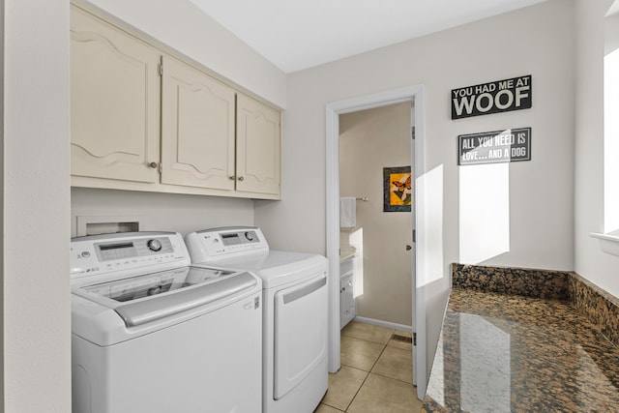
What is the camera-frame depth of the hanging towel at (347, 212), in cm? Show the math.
Edges: (348, 196), (347, 228)
Actual size parallel to the image plane: about 34.0 cm
Size in pixels = sqrt((348 - 347)^2 + (228 - 196)^2) = 32 px
Focal length: about 290 px
Depth = focal length * actual size / size in pixels = 290 * 34.0 / 32 = 308.1 cm
